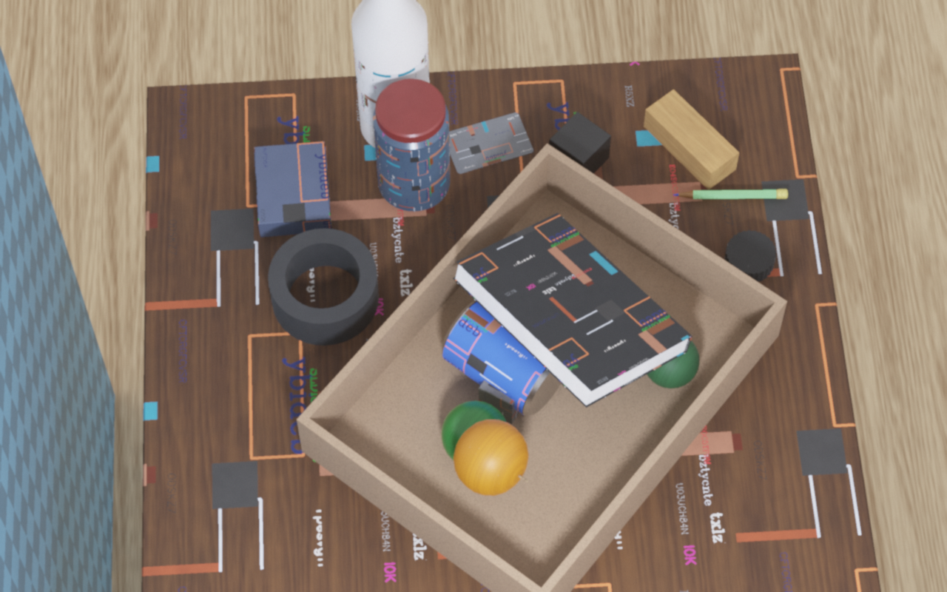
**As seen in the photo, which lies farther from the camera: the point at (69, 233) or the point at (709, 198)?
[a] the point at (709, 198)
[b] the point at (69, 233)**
[b] the point at (69, 233)

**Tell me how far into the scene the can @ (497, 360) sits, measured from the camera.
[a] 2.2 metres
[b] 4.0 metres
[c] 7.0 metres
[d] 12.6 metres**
[a] 2.2 metres

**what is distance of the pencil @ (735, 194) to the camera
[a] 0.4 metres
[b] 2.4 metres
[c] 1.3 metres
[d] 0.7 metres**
[b] 2.4 metres

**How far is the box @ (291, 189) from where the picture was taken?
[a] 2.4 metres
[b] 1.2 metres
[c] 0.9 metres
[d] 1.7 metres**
[a] 2.4 metres

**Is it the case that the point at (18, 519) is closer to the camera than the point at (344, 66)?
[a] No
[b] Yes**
[b] Yes

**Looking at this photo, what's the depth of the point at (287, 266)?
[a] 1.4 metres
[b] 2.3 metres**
[b] 2.3 metres

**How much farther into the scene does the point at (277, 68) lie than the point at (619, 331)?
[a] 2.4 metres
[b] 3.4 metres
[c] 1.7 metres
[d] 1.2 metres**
[d] 1.2 metres

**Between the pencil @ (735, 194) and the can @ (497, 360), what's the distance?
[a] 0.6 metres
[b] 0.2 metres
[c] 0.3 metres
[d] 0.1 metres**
[c] 0.3 metres

